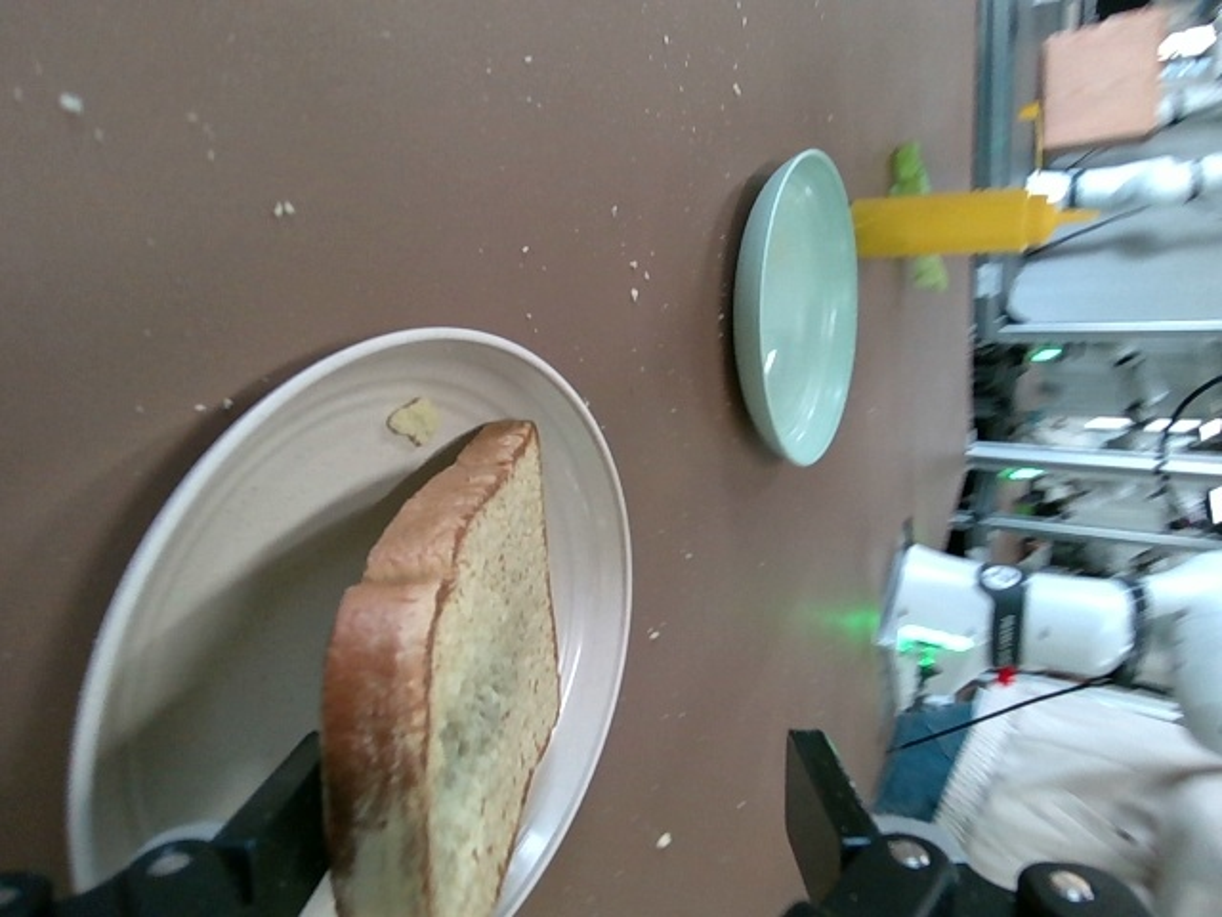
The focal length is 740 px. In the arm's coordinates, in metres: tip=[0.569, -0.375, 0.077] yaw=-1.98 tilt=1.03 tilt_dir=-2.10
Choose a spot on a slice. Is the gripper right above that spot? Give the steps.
Slice: at (449, 688)
Spot straight below the gripper: (490, 719)
Gap right in the image ~ -0.022 m
Gap up in the image ~ 0.021 m
Image right, in the arm's axes = (cos(yaw), sin(yaw)) = (cos(-1.98), sin(-1.98)) = (-0.398, -0.917)
Image up, in the arm's axes = (-sin(yaw), cos(yaw)) = (0.917, -0.398)
Move = gap right * image right + gap up * image up = -0.022 * (-0.398, -0.917) + 0.021 * (0.917, -0.398) = (0.028, 0.012) m
Target = tip + move = (0.569, -0.375) + (0.028, 0.012) = (0.597, -0.363) m
Length of the move = sqrt(0.028**2 + 0.012**2) = 0.030 m
Lined up (within 0.02 m)? 0.030 >= 0.02, so no
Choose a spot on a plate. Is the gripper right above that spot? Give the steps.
Plate: at (231, 554)
Spot straight below the gripper: (490, 719)
Gap right in the image ~ -0.026 m
Gap up in the image ~ 0.040 m
Image right, in the arm's axes = (cos(yaw), sin(yaw)) = (cos(-1.98), sin(-1.98)) = (-0.398, -0.917)
Image up, in the arm's axes = (-sin(yaw), cos(yaw)) = (0.917, -0.398)
Move = gap right * image right + gap up * image up = -0.026 * (-0.398, -0.917) + 0.040 * (0.917, -0.398) = (0.047, 0.008) m
Target = tip + move = (0.569, -0.375) + (0.047, 0.008) = (0.616, -0.367) m
Length of the move = sqrt(0.047**2 + 0.008**2) = 0.048 m
Lined up (within 0.02 m)? 0.048 >= 0.02, so no
